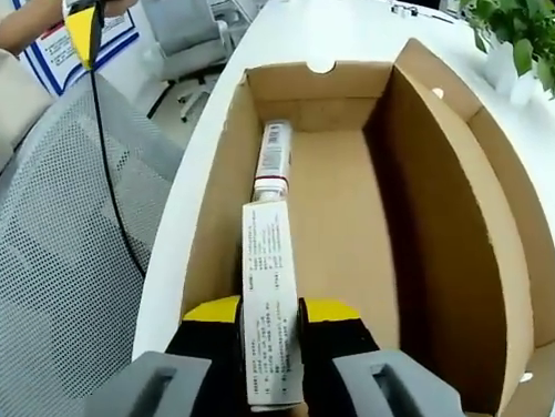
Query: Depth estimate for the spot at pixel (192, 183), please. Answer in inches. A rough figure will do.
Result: approx. 10in
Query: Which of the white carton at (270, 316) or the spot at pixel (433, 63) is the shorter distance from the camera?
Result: the white carton at (270, 316)
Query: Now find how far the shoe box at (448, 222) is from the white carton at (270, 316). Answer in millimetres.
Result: approx. 123mm
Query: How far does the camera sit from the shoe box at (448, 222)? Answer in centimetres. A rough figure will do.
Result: approx. 12cm
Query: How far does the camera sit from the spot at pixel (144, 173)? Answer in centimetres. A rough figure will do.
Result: approx. 25cm
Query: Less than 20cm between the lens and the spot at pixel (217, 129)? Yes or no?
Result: no
